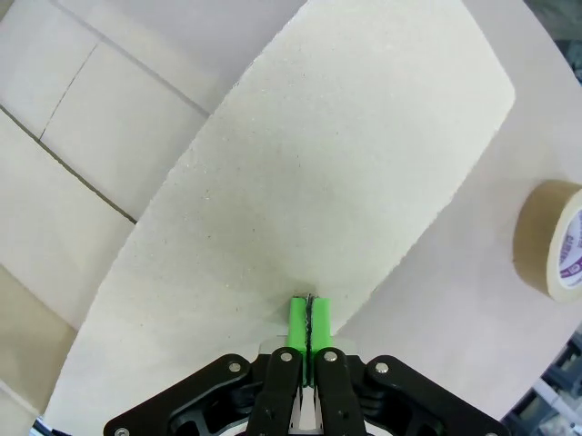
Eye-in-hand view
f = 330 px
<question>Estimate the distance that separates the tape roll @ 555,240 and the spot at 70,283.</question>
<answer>Around 40 cm</answer>
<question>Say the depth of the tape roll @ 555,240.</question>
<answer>Around 21 cm</answer>
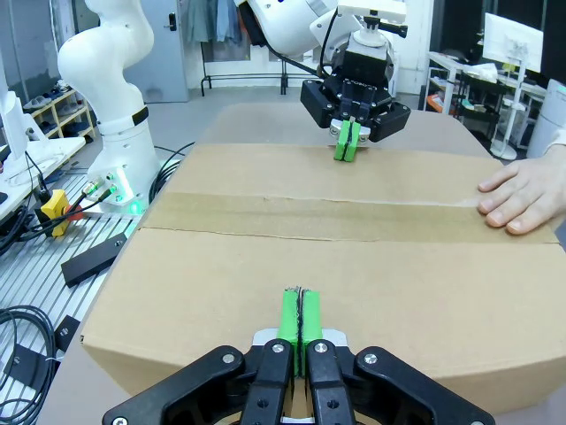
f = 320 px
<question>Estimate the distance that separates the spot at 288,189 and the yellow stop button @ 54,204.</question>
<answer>Around 58 cm</answer>
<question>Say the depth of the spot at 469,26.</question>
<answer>Around 282 cm</answer>
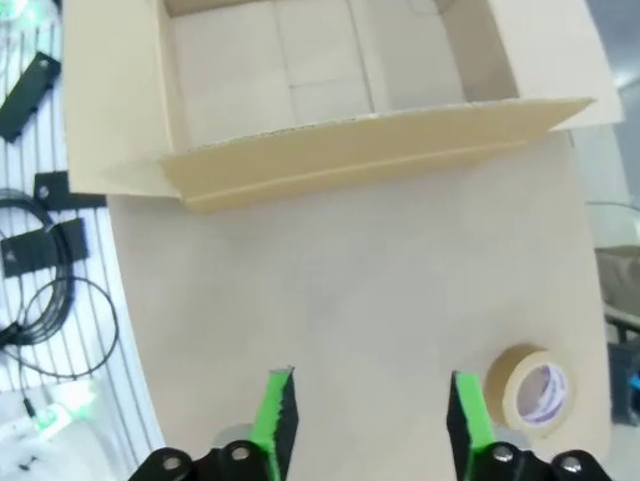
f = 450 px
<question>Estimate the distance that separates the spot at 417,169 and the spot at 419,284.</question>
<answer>Around 13 cm</answer>
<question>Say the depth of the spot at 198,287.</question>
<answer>Around 48 cm</answer>
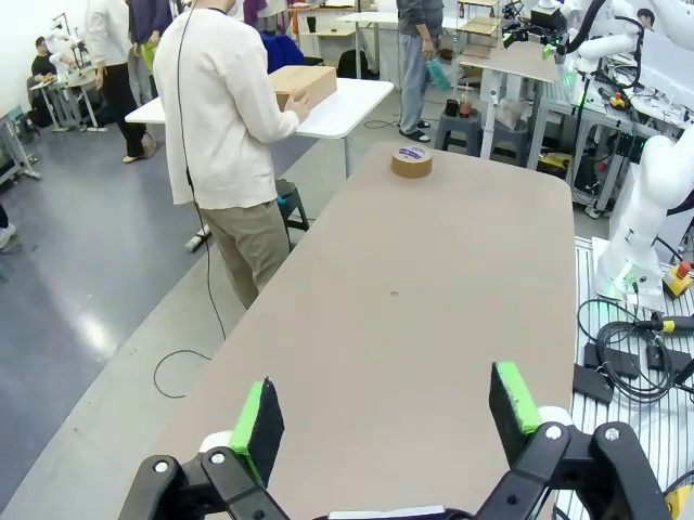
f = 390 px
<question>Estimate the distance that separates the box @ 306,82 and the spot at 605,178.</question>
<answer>Around 198 cm</answer>
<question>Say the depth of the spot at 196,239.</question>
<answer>Around 217 cm</answer>
